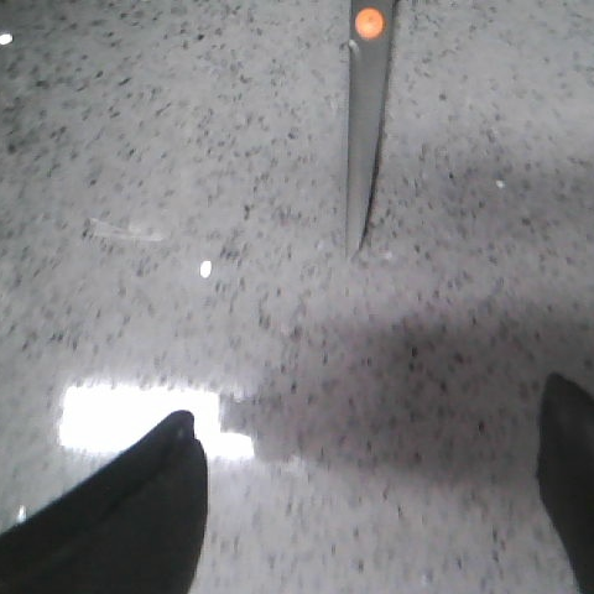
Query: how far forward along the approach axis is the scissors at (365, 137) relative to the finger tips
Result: About 124 mm.
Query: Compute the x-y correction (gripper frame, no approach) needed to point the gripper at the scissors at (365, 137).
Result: 4 mm left, then 43 mm up.
